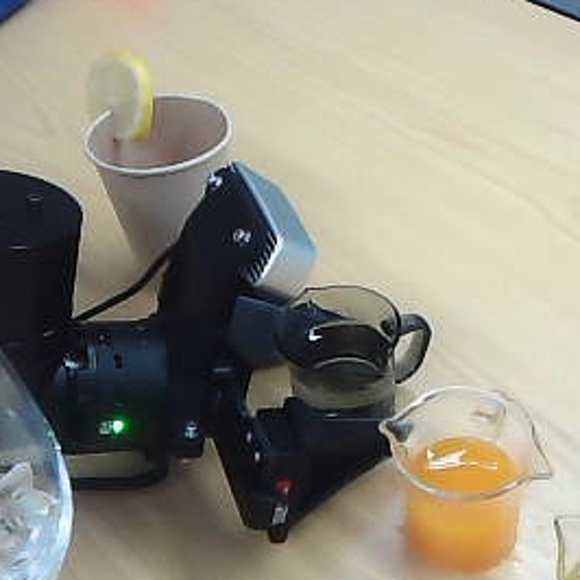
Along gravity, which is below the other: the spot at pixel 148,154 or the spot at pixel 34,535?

spot at pixel 148,154

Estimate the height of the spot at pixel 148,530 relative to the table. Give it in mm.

0

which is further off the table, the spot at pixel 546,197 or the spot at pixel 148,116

spot at pixel 148,116

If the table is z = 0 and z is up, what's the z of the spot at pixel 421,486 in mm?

50

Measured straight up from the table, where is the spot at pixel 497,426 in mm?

50

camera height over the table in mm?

378

